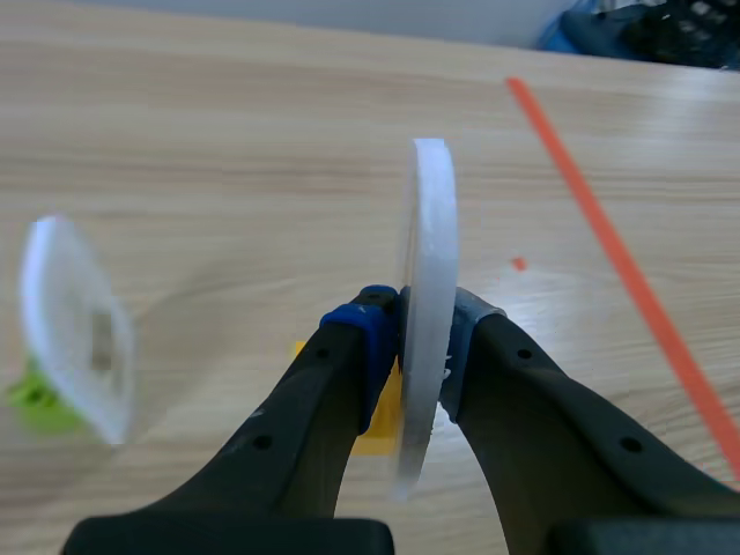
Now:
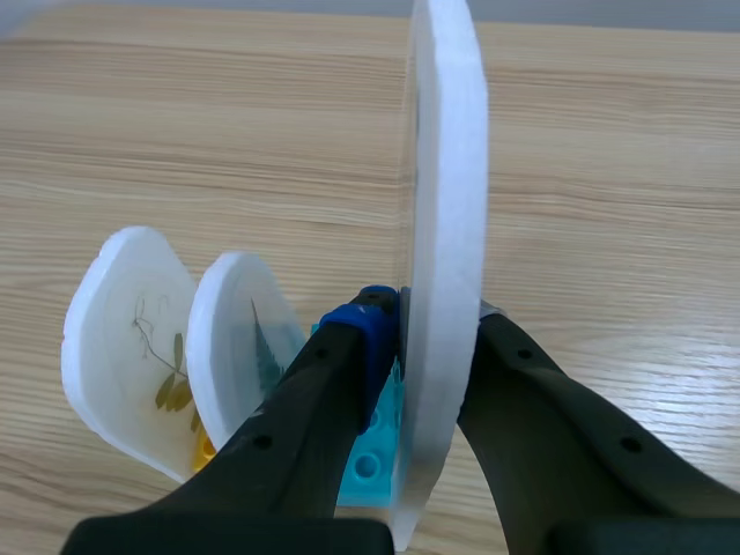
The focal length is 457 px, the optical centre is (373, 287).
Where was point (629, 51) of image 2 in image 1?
[382, 52]
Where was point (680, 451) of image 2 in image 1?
hidden
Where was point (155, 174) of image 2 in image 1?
out of view
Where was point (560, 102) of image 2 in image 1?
[327, 94]
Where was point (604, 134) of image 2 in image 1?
[362, 121]
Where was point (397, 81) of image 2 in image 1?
[179, 76]
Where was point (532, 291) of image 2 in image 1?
[306, 250]
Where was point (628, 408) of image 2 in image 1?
hidden
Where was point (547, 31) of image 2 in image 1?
[316, 32]
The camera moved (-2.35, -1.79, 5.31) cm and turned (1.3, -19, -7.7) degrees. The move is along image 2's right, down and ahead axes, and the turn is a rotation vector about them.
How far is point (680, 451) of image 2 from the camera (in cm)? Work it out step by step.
In image 1: hidden, so can't triangulate
Depth by eye: about 17.8 cm
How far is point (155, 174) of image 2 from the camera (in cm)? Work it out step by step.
In image 1: out of view, so can't triangulate
Depth by eye: about 27.6 cm
